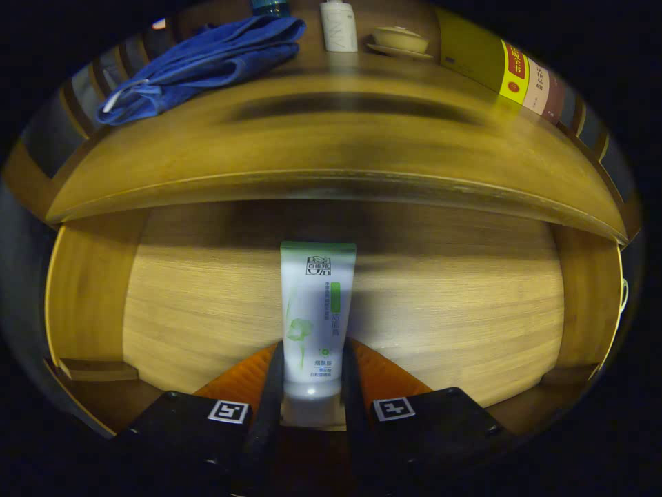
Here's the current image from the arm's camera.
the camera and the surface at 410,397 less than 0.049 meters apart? No.
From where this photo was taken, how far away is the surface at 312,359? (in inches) Around 4.4 inches.
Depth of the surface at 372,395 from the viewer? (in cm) Around 7.4 centimeters.
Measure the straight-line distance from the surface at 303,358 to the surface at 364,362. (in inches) Around 1.3 inches.
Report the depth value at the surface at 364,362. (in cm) Around 10.7 centimeters.
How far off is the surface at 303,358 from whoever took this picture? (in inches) Around 4.3 inches.
